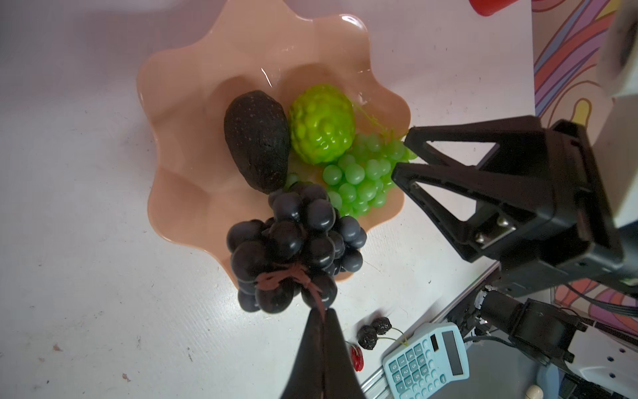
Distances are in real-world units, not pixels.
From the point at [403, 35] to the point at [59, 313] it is 47.2 centimeters.
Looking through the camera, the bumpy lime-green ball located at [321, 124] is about 19.6 centimeters away.
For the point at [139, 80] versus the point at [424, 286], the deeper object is the point at [424, 286].
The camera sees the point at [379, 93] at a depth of 24.5 centimeters.
